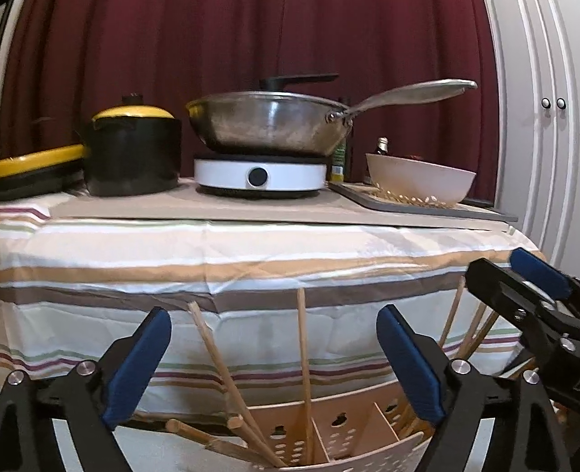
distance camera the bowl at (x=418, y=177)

0.426 meters

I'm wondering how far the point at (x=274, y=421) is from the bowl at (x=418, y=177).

0.409 meters

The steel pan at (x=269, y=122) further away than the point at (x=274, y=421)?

Yep

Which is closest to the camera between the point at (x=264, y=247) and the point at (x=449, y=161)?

The point at (x=264, y=247)

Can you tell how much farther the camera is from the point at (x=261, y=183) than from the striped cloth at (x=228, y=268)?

0.086 meters

